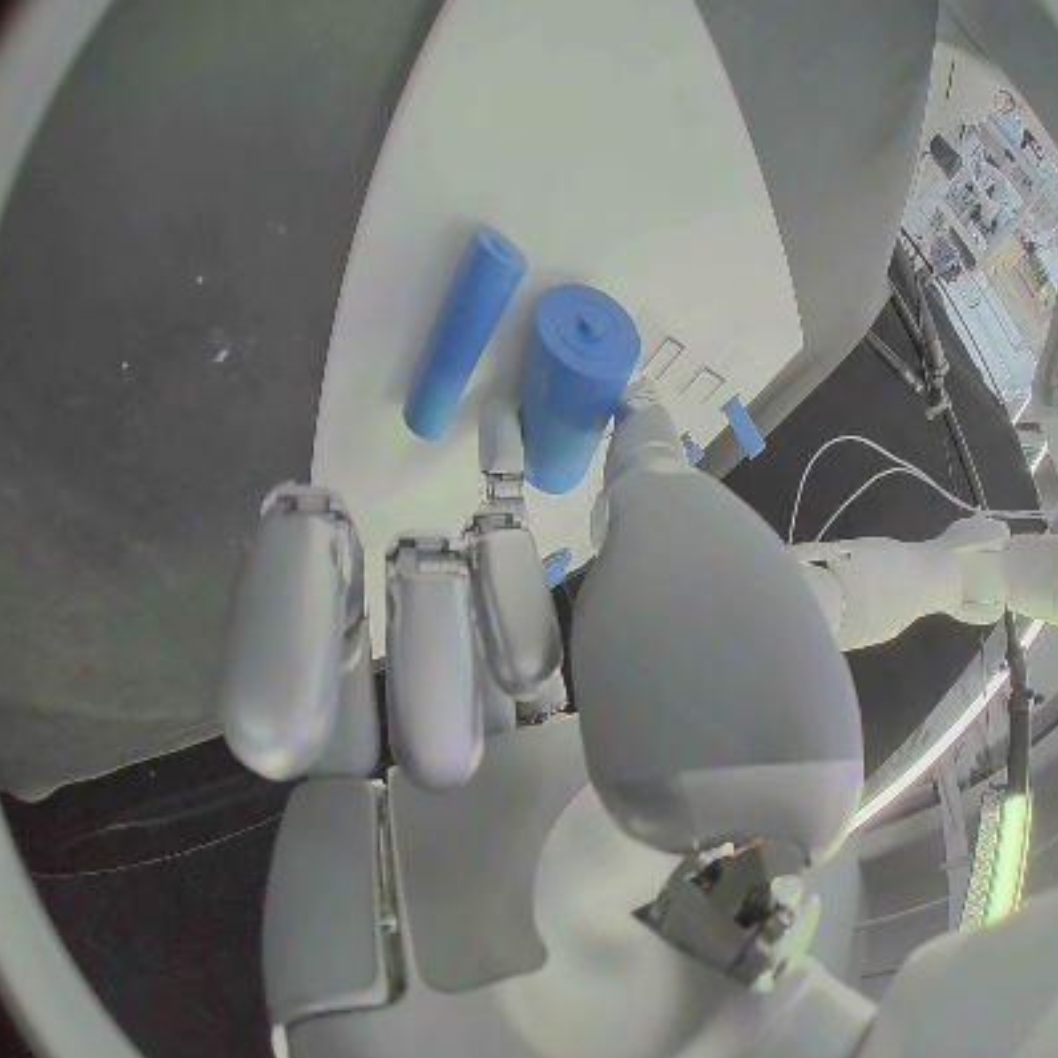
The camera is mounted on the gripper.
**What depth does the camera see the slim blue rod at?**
Somewhere near 0.079m.

